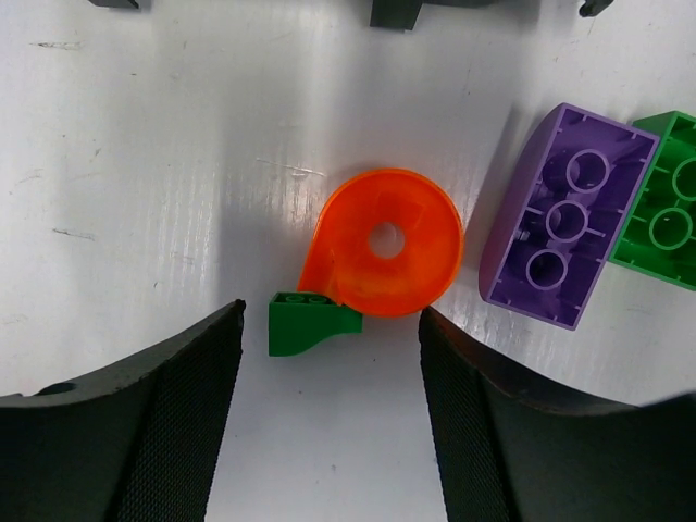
Q: If the image were spun half a turn in its own plane, would the green curved brick near (302, 318) lie to the left or right of the purple lego near (583, 162)?
A: Right.
Q: If someone accidentally deleted half the image and the purple lego near (583, 162) vanished, which half went, right or left?
A: Right.
